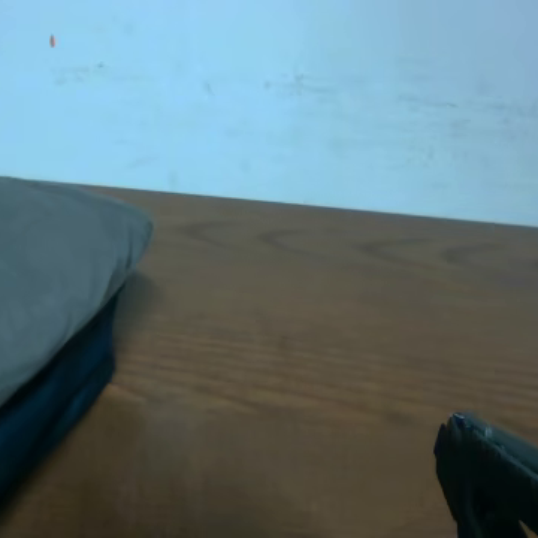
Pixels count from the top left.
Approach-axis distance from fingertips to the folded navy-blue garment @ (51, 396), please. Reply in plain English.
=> Depth-wise, along the approach, the folded navy-blue garment @ (51, 396) lies in front of the fingers by 4.8 inches.
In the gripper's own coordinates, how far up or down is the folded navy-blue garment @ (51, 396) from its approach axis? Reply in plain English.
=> The gripper's vertical error to the folded navy-blue garment @ (51, 396), expressed in its own frame, is 3.7 inches down.
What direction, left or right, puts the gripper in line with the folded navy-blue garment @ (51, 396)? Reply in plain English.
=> In the photo, the folded navy-blue garment @ (51, 396) is found to the left of the gripper.
